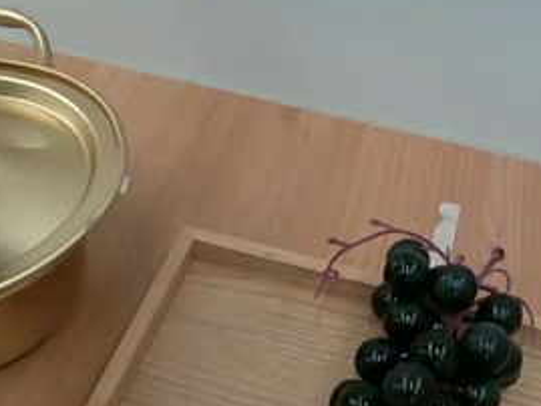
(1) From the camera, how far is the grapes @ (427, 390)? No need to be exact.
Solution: 28 cm.
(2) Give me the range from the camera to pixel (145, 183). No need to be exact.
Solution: 46 cm.
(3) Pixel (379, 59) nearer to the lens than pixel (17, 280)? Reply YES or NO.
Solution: NO.
